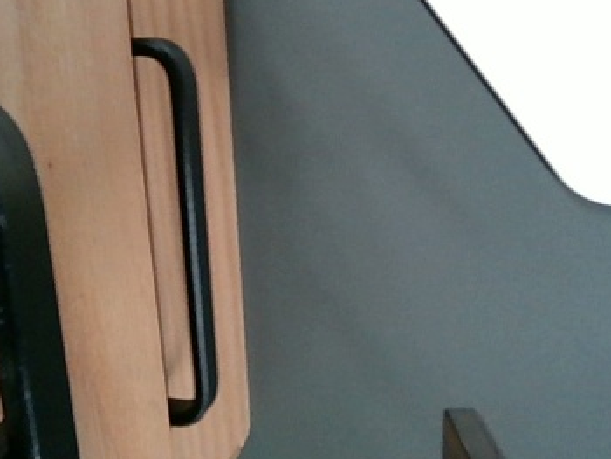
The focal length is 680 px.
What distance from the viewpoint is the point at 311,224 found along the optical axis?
1.314 feet

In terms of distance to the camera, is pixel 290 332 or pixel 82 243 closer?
pixel 82 243

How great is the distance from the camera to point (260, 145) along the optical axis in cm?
39.4

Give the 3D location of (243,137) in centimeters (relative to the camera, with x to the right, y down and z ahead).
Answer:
(-3.7, -5.5, 39.6)

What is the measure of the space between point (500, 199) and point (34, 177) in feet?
0.933

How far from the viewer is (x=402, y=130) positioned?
1.207 ft

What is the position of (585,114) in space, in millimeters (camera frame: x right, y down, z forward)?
(139, -58, 337)

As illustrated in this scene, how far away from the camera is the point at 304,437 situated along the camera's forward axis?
448 millimetres

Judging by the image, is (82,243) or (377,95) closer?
(82,243)

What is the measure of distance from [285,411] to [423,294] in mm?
126

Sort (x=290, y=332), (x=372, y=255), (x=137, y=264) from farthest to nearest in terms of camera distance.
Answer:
(x=290, y=332) > (x=372, y=255) > (x=137, y=264)

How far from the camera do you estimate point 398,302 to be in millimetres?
399

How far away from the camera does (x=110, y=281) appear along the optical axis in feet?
0.721

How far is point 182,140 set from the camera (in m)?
0.260

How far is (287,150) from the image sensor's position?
1.281 ft

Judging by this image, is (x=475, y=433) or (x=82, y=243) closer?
(x=475, y=433)

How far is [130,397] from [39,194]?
0.124 m

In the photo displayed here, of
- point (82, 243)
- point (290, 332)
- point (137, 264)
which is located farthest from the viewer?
point (290, 332)

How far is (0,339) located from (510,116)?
29.1 centimetres

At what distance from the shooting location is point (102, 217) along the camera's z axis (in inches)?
8.44

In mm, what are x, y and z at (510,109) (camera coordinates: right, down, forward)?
(105, -62, 345)

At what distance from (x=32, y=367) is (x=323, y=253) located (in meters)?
0.286

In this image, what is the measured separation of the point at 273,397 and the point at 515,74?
25.0 cm
